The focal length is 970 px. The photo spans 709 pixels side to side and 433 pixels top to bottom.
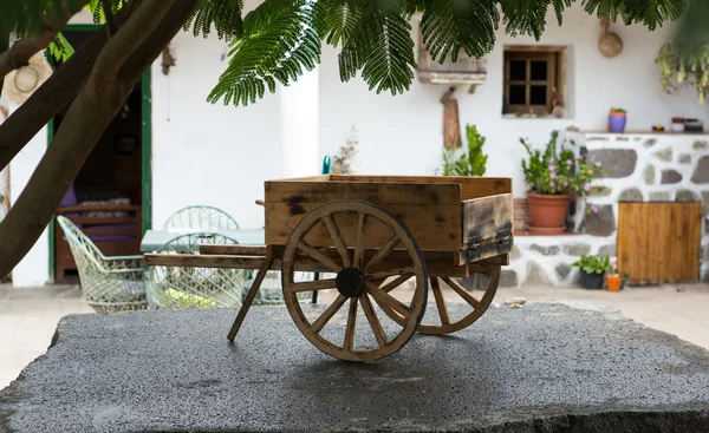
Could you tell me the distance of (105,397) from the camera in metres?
3.51

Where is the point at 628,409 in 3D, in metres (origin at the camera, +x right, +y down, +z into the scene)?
(0.95, 0.68, 3.37)

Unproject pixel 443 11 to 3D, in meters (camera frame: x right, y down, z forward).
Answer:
(0.13, -0.30, 1.40)

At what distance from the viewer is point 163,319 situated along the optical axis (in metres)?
4.91

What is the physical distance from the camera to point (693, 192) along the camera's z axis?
9469mm

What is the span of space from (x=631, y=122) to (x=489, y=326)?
5444mm

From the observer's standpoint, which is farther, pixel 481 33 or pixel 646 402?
pixel 646 402

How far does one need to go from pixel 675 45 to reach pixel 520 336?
150 inches

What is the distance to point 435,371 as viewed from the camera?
12.8 feet

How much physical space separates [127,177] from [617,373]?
8.40 m

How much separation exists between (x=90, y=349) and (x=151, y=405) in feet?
3.09

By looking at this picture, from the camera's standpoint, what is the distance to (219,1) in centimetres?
169

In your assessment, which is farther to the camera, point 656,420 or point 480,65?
point 480,65

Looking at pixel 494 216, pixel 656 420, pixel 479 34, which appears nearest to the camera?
pixel 479 34

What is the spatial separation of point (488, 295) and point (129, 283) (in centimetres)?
263

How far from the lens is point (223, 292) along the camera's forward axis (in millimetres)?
5797

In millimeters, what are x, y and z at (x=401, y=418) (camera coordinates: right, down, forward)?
(158, 684, 3270)

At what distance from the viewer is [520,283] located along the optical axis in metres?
9.23

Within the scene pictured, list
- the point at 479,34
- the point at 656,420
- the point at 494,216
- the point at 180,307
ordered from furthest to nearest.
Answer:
the point at 180,307 → the point at 494,216 → the point at 656,420 → the point at 479,34

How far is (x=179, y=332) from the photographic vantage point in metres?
4.61

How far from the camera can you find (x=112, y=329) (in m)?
4.64

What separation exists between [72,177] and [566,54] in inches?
339

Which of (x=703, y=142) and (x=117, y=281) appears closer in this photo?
(x=117, y=281)
